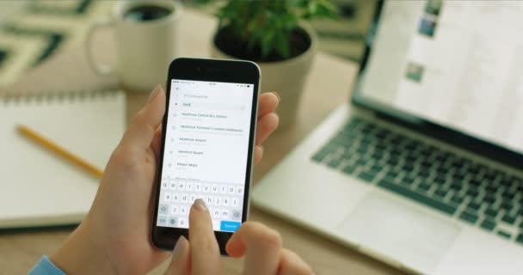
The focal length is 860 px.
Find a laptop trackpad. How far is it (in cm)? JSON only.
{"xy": [399, 230], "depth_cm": 77.8}
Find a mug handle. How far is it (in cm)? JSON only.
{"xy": [89, 51], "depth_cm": 94.8}
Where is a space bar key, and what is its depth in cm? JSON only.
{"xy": [417, 197], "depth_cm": 80.9}
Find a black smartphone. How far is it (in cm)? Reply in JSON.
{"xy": [206, 147], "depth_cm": 73.3}
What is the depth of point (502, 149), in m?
0.825
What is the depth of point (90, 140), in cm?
84.6
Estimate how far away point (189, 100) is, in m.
0.738
